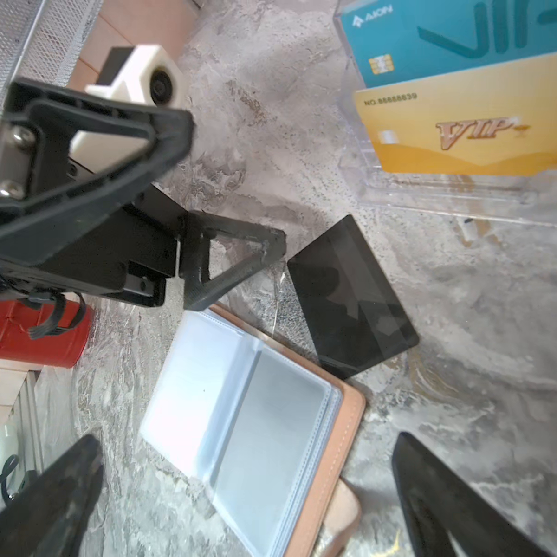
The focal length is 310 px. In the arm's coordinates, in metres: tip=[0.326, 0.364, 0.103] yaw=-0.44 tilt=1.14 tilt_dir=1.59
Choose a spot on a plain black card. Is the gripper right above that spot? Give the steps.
Plain black card: at (351, 299)
Where the gripper would land: (368, 449)
Gap right in the picture ~ 0.005 m (measured parallel to the ground, though from here the point appears left of the landing spot)
Gap up in the picture ~ 0.072 m
Picture right, in the arm's axes = (cos(yaw), sin(yaw)) = (cos(-0.44), sin(-0.44)) = (0.905, -0.426)
Picture up, in the arm's axes = (-sin(yaw), cos(yaw)) = (0.426, 0.905)
Move = gap right * picture right + gap up * picture up = 0.005 * (0.905, -0.426) + 0.072 * (0.426, 0.905) = (0.035, 0.063) m
Target = tip + move = (0.326, 0.364) + (0.035, 0.063) = (0.361, 0.427) m
Length of the move = sqrt(0.035**2 + 0.063**2) = 0.072 m
Lined up (within 0.02 m)? 0.072 >= 0.02, so no
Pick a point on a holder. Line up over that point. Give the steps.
Holder: at (255, 425)
Where the gripper would land: (368, 449)
Gap right in the picture ~ -0.062 m
Gap up in the picture ~ 0.013 m
Picture right, in the arm's axes = (cos(yaw), sin(yaw)) = (cos(-0.44), sin(-0.44)) = (0.905, -0.426)
Picture up, in the arm's axes = (-sin(yaw), cos(yaw)) = (0.426, 0.905)
Move = gap right * picture right + gap up * picture up = -0.062 * (0.905, -0.426) + 0.013 * (0.426, 0.905) = (-0.051, 0.038) m
Target = tip + move = (0.326, 0.364) + (-0.051, 0.038) = (0.275, 0.402) m
Length of the move = sqrt((-0.051)**2 + 0.038**2) = 0.064 m
Lined up before moving (within 0.02 m)? 0.064 >= 0.02, so no
